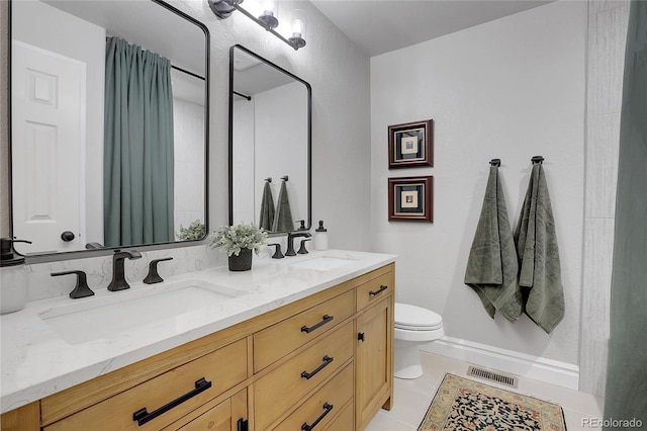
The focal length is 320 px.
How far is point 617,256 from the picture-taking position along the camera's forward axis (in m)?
0.29

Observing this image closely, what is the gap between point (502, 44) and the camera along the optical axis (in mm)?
2289

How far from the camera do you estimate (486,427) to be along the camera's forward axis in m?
1.68

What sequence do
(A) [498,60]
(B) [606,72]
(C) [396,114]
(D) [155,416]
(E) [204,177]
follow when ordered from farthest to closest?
1. (C) [396,114]
2. (A) [498,60]
3. (B) [606,72]
4. (E) [204,177]
5. (D) [155,416]

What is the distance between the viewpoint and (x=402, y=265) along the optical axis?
2713 mm

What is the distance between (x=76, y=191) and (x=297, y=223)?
1181 millimetres

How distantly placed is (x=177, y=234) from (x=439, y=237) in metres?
1.96

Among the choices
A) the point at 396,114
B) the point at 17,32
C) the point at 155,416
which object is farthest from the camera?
the point at 396,114

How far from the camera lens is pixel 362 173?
273 cm

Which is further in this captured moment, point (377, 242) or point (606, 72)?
point (377, 242)

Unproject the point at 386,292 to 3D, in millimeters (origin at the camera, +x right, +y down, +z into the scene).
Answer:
(353, 432, 1766)

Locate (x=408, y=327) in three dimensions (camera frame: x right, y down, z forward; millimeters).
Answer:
(551, 721, 2039)

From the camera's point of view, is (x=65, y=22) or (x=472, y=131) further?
(x=472, y=131)

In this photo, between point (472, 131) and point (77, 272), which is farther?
point (472, 131)

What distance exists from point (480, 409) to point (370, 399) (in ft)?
2.37

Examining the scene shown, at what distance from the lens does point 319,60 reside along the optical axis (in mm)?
2225

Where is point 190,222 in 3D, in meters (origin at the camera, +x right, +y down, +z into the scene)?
(-0.59, 0.03, 1.39)

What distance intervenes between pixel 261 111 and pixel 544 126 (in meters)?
1.89

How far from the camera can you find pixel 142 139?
1.23 metres

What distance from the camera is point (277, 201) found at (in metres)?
1.88

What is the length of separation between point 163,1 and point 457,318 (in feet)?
8.71

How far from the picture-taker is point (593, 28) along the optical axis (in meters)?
1.97

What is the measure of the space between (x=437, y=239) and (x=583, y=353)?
1148 millimetres
